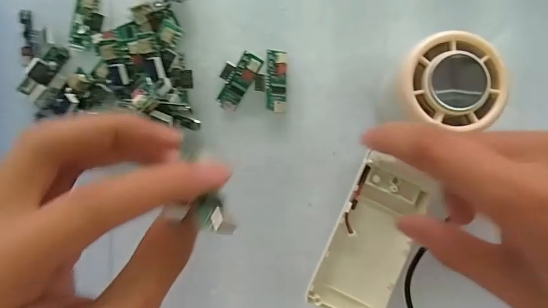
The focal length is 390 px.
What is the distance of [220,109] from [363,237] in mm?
118

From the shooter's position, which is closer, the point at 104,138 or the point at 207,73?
the point at 104,138

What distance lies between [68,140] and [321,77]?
159 millimetres

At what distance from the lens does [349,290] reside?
0.738 feet

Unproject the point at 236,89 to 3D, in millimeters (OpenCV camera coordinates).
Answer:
(-24, -41, 247)

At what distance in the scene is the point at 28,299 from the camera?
0.403 ft

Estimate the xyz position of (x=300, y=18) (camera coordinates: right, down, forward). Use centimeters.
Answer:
(1.7, -9.0, 25.6)

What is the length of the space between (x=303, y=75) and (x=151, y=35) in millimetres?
97

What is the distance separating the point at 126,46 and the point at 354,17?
0.479 feet

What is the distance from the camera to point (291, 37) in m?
0.254

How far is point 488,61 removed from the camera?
7.84 inches

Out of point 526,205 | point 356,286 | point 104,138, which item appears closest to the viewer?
point 526,205

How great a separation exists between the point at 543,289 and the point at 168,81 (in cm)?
20.4

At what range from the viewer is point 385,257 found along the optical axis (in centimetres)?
22.6

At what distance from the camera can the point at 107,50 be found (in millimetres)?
237

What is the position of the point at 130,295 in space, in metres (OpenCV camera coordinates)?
(-0.050, 0.049, 0.139)

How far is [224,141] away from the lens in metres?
0.252

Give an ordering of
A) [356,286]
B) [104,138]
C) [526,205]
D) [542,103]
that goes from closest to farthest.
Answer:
[526,205], [104,138], [356,286], [542,103]

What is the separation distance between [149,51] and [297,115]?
0.099 metres

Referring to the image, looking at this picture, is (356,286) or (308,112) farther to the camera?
(308,112)

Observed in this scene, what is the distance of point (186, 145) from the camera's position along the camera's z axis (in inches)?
9.79

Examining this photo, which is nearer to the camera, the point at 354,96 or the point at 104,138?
the point at 104,138

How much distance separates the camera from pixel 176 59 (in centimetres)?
24.9
